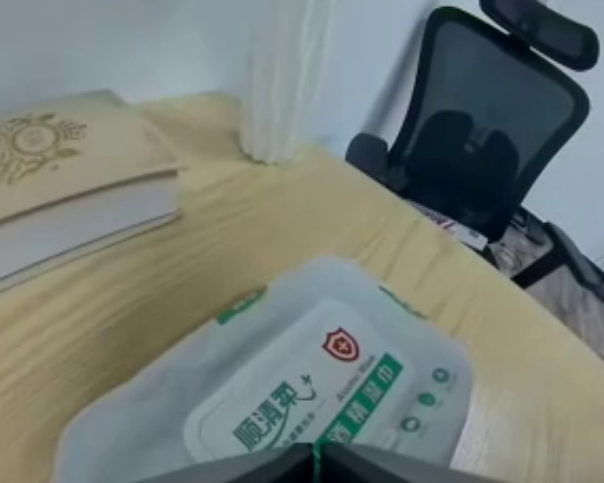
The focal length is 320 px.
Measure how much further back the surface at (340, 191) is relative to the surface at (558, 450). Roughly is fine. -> roughly 16 cm
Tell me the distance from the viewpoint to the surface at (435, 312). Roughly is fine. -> roughly 23 cm
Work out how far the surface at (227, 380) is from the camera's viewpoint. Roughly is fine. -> roughly 11 cm
